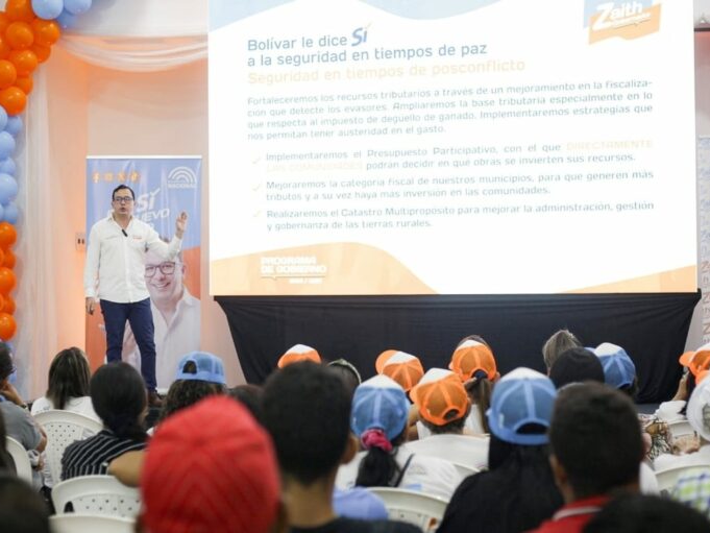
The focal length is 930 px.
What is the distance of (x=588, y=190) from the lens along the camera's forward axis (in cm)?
634

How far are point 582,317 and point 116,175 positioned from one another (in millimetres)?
3674

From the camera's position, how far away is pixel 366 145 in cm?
659

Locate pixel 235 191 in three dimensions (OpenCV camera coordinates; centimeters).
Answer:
(-88, -55, 678)

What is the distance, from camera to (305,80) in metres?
6.67

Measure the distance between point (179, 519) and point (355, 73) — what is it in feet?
19.2

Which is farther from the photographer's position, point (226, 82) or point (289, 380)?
point (226, 82)

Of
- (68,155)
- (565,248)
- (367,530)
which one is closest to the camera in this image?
(367,530)

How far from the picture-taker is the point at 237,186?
6.77 meters

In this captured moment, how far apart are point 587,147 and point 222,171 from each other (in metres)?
2.59

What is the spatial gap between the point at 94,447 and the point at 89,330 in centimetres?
463

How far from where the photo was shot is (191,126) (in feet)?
25.7

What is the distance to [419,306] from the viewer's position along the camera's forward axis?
6.60m

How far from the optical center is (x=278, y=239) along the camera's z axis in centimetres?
667

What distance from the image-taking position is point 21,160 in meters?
7.04

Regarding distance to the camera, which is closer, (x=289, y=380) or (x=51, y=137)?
(x=289, y=380)

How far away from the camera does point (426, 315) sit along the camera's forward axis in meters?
6.65

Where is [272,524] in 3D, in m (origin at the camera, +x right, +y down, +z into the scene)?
(-0.10, 0.30, 1.08)

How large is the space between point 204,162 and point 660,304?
3.84 meters

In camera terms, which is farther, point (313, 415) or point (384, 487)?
point (384, 487)

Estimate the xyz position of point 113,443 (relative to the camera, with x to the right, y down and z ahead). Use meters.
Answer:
(-0.72, 0.52, 2.74)

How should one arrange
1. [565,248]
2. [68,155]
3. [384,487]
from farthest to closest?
[68,155] → [565,248] → [384,487]

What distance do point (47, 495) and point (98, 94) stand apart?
5242 millimetres
